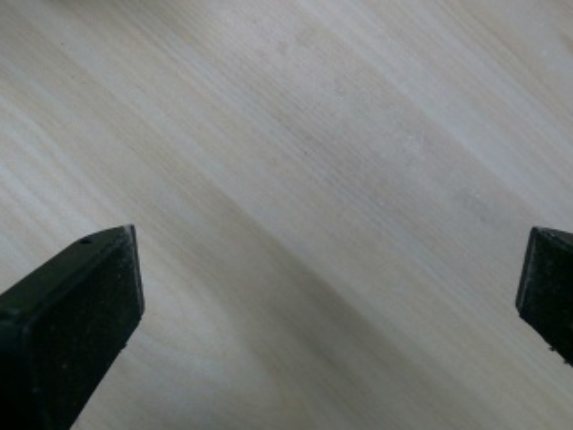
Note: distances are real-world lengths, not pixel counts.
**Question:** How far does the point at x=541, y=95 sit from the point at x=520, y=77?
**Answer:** 12 mm

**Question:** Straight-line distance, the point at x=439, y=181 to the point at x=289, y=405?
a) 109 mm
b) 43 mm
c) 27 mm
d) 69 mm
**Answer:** a)

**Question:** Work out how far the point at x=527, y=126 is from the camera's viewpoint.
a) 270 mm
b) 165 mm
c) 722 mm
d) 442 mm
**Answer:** b)

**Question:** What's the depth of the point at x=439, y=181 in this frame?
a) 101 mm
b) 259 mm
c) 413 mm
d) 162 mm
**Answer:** d)

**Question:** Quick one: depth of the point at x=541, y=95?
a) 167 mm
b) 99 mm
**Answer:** a)

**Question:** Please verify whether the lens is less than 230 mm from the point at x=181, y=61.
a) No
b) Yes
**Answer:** b)

